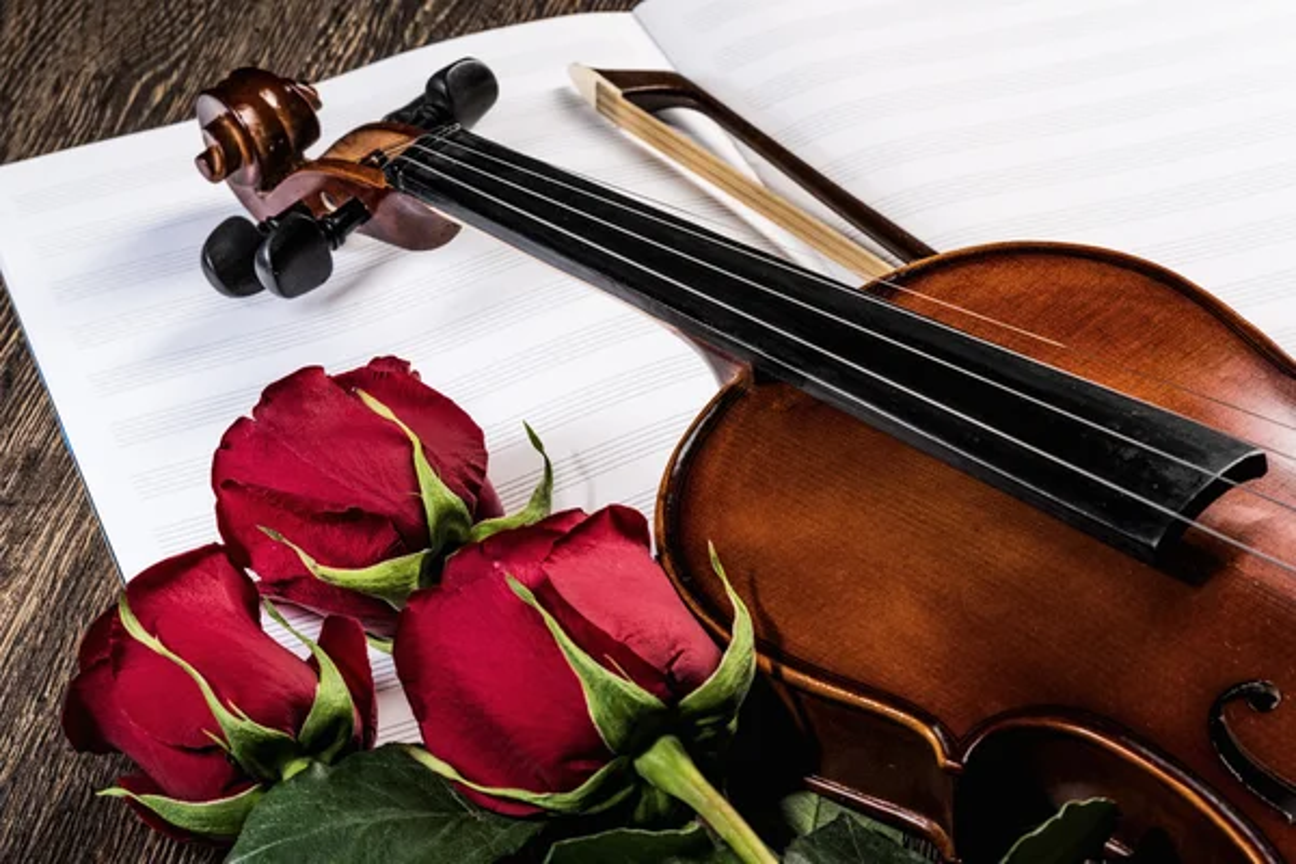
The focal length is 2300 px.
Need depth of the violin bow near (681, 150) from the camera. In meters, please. 0.793
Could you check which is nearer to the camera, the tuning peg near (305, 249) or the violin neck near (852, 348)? violin neck
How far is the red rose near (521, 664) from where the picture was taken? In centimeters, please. 52.2
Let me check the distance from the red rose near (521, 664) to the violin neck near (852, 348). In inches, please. 6.0
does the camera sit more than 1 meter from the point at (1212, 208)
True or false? false
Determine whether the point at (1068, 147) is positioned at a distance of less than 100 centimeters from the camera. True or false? true
